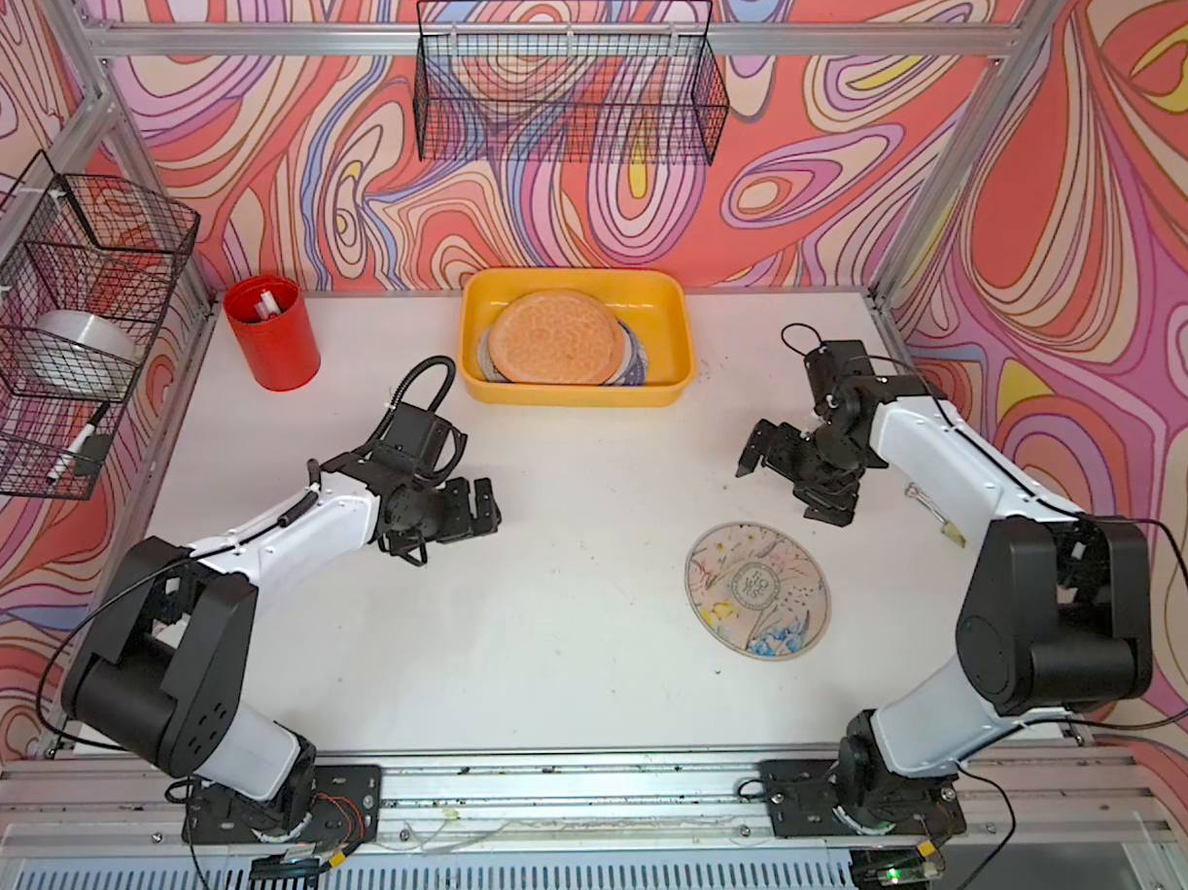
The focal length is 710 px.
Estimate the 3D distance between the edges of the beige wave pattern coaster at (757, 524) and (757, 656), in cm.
16.9
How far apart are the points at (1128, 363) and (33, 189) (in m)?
1.223
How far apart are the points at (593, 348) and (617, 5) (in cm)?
47.9
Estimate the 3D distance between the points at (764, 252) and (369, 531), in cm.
86.6
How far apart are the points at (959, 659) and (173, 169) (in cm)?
112.1
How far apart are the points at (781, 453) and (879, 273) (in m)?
0.594
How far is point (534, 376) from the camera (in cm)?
107.8
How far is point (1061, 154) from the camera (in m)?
0.858
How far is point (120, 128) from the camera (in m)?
0.973
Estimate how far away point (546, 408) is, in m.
1.091
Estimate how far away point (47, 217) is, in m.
0.800
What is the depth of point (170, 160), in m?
1.055
